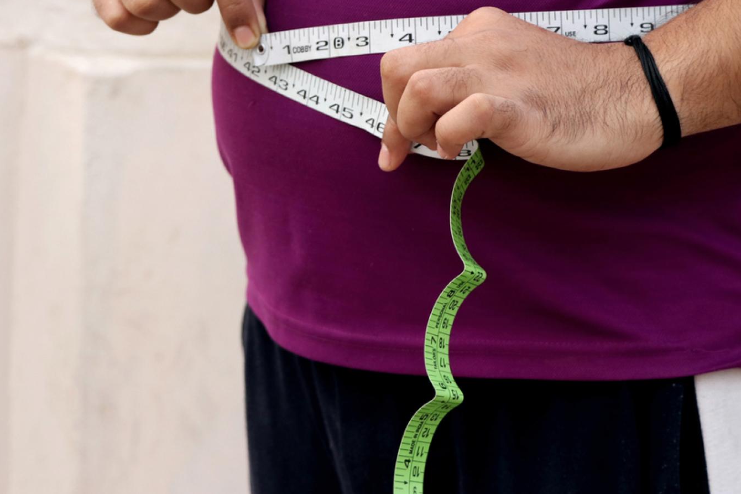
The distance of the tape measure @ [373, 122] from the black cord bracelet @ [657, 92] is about 165 mm.
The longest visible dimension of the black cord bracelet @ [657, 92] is 60 mm.
